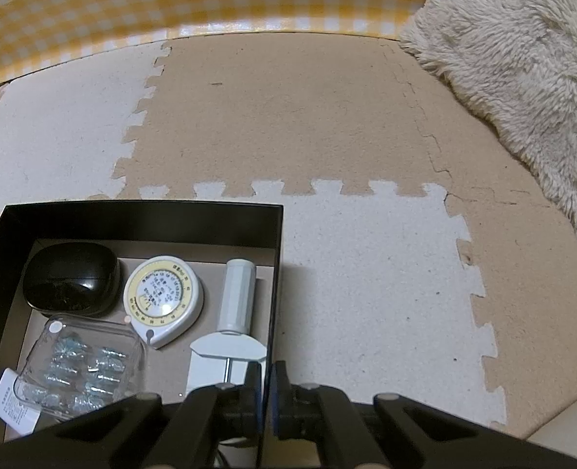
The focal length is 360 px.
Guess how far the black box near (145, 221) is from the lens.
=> About 21.2 cm
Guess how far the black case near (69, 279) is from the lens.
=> About 20.9 cm
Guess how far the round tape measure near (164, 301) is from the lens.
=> About 21.2 cm
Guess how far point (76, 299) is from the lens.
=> About 20.8 cm
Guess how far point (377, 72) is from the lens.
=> About 38.8 cm
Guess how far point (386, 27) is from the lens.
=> About 43.3 cm
